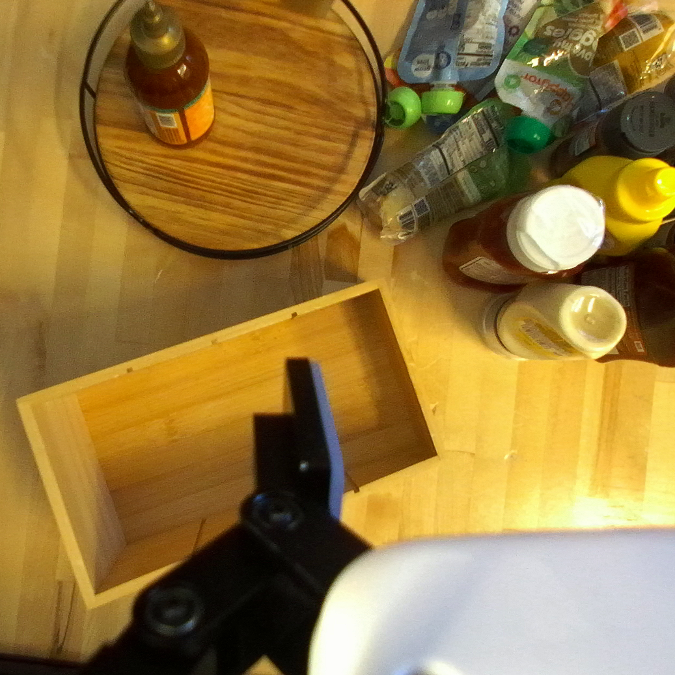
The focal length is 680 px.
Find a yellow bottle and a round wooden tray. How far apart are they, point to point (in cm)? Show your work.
Yellow bottle: at (637, 185), depth ~ 43.1 cm
Round wooden tray: at (237, 195), depth ~ 55.1 cm
Offset in the image plane ~ 25.3 cm
Depth offset = 55.1 - 43.1 = 12.0 cm
Straight-line distance = sqrt(offset in the image plane**2 + depth offset**2) = sqrt(25.3**2 + 12.0**2) = 28.0 cm
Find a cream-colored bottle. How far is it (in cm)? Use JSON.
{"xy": [559, 322], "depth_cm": 43.6}
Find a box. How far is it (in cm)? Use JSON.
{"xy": [142, 427], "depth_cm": 56.2}
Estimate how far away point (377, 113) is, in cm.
54.9
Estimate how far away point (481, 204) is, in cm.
57.0
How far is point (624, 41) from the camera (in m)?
0.542
